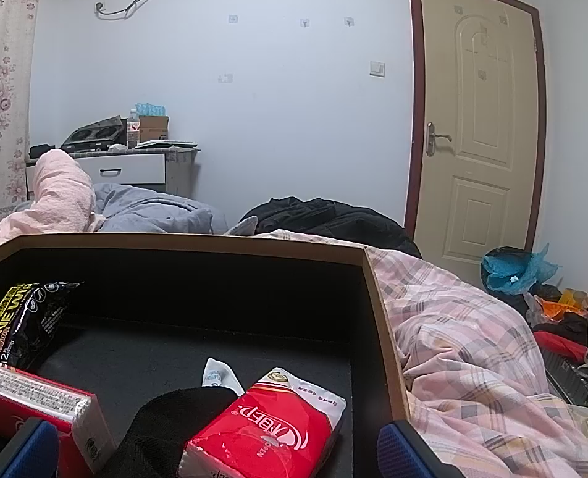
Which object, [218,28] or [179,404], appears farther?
[218,28]

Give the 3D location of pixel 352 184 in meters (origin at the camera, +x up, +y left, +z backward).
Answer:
(0.325, -0.350, -2.216)

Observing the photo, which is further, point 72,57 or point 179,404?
point 72,57

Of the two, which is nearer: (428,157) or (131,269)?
(131,269)

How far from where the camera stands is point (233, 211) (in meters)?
2.254

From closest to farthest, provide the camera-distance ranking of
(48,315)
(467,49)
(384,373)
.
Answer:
(384,373), (48,315), (467,49)

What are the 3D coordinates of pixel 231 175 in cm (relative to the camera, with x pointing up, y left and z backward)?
(38.0, 35.1, -220.8)

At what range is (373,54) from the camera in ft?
6.702

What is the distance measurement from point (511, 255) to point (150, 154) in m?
2.083

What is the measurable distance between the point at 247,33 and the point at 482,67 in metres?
1.422

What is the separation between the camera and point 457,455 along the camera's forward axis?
184 millimetres

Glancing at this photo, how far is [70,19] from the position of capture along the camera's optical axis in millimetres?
1938

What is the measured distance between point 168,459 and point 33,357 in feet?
0.613

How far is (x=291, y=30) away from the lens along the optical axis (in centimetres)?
201.6

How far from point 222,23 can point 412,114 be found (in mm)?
1207

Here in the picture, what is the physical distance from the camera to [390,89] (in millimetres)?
2087

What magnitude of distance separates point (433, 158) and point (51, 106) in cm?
240.6

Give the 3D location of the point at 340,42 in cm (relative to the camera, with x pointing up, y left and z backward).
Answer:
(115.7, -32.2, -202.9)

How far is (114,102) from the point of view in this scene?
2.086 metres

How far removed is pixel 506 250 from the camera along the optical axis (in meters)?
2.067

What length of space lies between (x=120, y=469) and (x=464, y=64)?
252.0cm

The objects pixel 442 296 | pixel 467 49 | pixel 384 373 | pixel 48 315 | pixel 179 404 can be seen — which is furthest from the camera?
pixel 467 49

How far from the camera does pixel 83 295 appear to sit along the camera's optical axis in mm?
334
